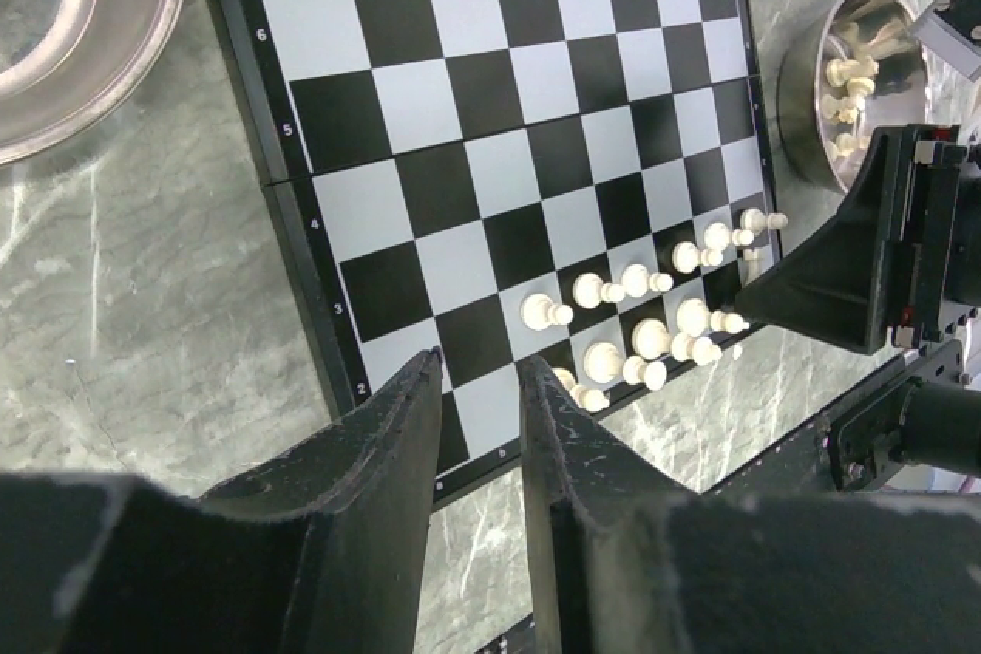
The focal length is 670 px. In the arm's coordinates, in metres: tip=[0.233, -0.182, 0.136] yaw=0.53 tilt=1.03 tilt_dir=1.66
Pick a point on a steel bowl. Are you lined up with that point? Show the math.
Steel bowl: pixel (19, 3)
Spot straight below the gripper: (309, 331)
Gap right in the image: about -0.087 m
Gap up in the image: about 0.099 m
Image right, in the arm's axes = (cos(yaw), sin(yaw)) = (cos(0.53), sin(0.53)) = (0.863, 0.506)
Image up, in the arm's axes = (-sin(yaw), cos(yaw)) = (-0.506, 0.863)
Move = gap right * image right + gap up * image up = -0.087 * (0.863, 0.506) + 0.099 * (-0.506, 0.863) = (-0.125, 0.041) m
New position = tip + move = (0.233, -0.182) + (-0.125, 0.041) = (0.108, -0.141) m
Distance to move = sqrt((-0.125)^2 + 0.041^2) = 0.132 m
Lined up (within 0.02 m)? 0.132 >= 0.02, so no
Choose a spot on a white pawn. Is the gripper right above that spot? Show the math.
White pawn: pixel (543, 313)
Spot straight below the gripper: (309, 331)
Gap right in the image: about 0.101 m
Gap up in the image: about 0.006 m
Image right, in the arm's axes = (cos(yaw), sin(yaw)) = (cos(0.53), sin(0.53)) = (0.863, 0.506)
Image up, in the arm's axes = (-sin(yaw), cos(yaw)) = (-0.506, 0.863)
Move = gap right * image right + gap up * image up = 0.101 * (0.863, 0.506) + 0.006 * (-0.506, 0.863) = (0.084, 0.056) m
New position = tip + move = (0.233, -0.182) + (0.084, 0.056) = (0.317, -0.126) m
Distance to move = sqrt(0.084^2 + 0.056^2) = 0.101 m
Lined up (within 0.02 m)? 0.101 >= 0.02, so no
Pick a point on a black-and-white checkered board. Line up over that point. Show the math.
Black-and-white checkered board: pixel (505, 98)
Spot straight below the gripper: (309, 331)
Gap right in the image: about 0.078 m
Gap up in the image: about 0.096 m
Image right, in the arm's axes = (cos(yaw), sin(yaw)) = (cos(0.53), sin(0.53)) = (0.863, 0.506)
Image up, in the arm's axes = (-sin(yaw), cos(yaw)) = (-0.506, 0.863)
Move = gap right * image right + gap up * image up = 0.078 * (0.863, 0.506) + 0.096 * (-0.506, 0.863) = (0.019, 0.122) m
New position = tip + move = (0.233, -0.182) + (0.019, 0.122) = (0.252, -0.060) m
Distance to move = sqrt(0.019^2 + 0.122^2) = 0.123 m
Lined up already (within 0.02 m)? 0.123 >= 0.02, so no
